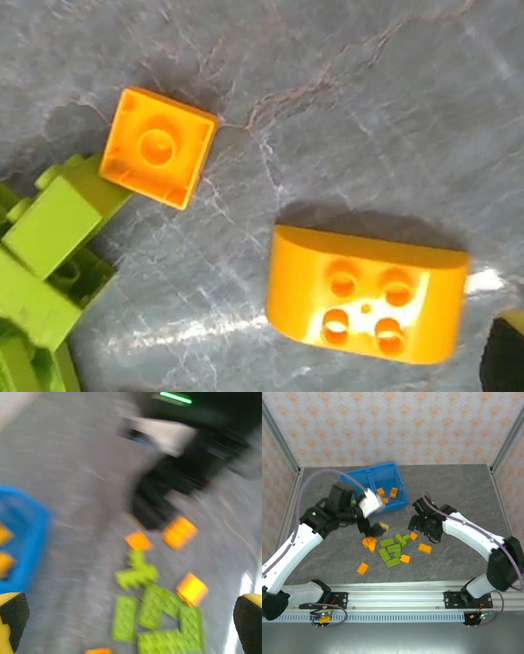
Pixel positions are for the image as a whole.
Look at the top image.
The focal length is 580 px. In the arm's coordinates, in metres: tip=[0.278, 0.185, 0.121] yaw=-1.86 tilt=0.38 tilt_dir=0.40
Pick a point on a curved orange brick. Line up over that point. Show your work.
Curved orange brick: pixel (369, 295)
Where the gripper would land: (293, 176)
Gap right in the image ≈ 0.026 m
Gap up in the image ≈ -0.031 m
Image right, in the arm's axes = (cos(yaw), sin(yaw)) = (cos(-1.86), sin(-1.86)) = (-0.285, -0.958)
Image up, in the arm's axes = (-sin(yaw), cos(yaw)) = (0.958, -0.285)
Move = gap right × image right + gap up × image up = 0.026 × (-0.285, -0.958) + (-0.031) × (0.958, -0.285) = (-0.037, -0.016) m
Goal = tip + move = (0.278, 0.185) + (-0.037, -0.016) = (0.241, 0.169) m
Length of the move = √((-0.037)² + (-0.016)²) = 0.040 m
Lined up already (within 0.02 m)? 0.040 ≥ 0.02, so no
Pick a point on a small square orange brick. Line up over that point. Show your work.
Small square orange brick: pixel (159, 147)
Where the gripper would land: (293, 176)
Gap right in the image ≈ -0.043 m
Gap up in the image ≈ 0.010 m
Image right, in the arm's axes = (cos(yaw), sin(yaw)) = (cos(-1.86), sin(-1.86)) = (-0.285, -0.958)
Image up, in the arm's axes = (-sin(yaw), cos(yaw)) = (0.958, -0.285)
Move = gap right × image right + gap up × image up = -0.043 × (-0.285, -0.958) + 0.010 × (0.958, -0.285) = (0.022, 0.038) m
Goal = tip + move = (0.278, 0.185) + (0.022, 0.038) = (0.300, 0.223) m
Length of the move = √(0.022² + 0.038²) = 0.044 m
Lined up already (within 0.02 m)? 0.044 ≥ 0.02, so no
